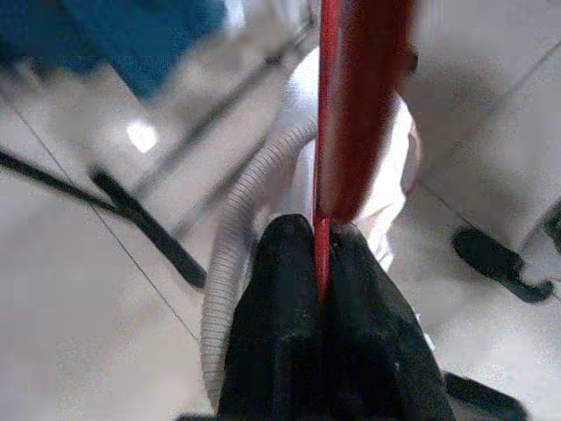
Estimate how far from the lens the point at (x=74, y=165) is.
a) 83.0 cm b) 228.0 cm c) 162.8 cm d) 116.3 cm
a) 83.0 cm

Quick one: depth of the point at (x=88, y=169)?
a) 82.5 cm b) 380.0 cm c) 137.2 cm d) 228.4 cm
a) 82.5 cm

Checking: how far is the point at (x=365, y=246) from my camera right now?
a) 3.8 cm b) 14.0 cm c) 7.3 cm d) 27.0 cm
c) 7.3 cm

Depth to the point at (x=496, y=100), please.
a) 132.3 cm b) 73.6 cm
b) 73.6 cm

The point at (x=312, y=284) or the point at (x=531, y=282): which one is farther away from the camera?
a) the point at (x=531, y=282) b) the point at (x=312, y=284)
a) the point at (x=531, y=282)

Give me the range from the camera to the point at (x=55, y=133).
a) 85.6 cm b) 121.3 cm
a) 85.6 cm

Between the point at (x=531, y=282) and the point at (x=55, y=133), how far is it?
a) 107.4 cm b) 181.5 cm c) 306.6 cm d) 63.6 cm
a) 107.4 cm

